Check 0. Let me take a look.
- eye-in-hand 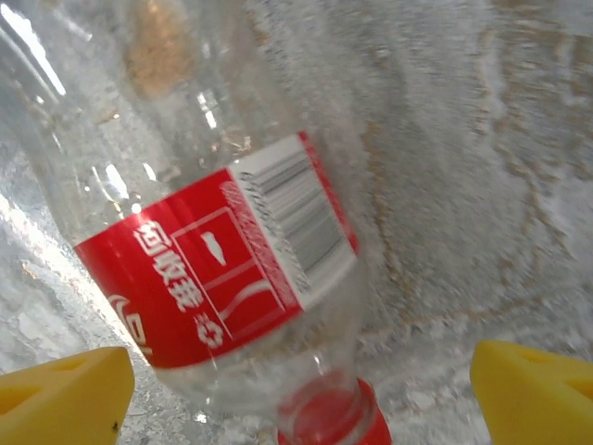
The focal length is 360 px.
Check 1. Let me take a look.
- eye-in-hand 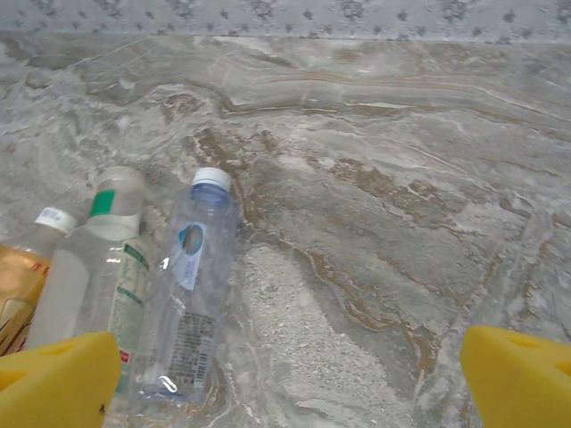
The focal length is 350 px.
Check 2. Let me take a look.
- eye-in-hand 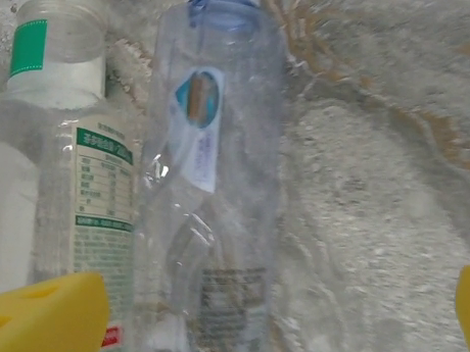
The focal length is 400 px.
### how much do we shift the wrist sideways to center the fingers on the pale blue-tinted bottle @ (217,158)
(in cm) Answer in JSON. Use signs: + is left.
{"left_cm": 2.4}

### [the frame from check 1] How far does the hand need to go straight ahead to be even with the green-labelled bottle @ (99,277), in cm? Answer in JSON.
{"answer_cm": 13.5}

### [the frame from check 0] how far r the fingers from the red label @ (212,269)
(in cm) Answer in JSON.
{"answer_cm": 4.3}

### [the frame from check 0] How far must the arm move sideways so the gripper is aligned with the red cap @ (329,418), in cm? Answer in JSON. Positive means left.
{"left_cm": -0.8}

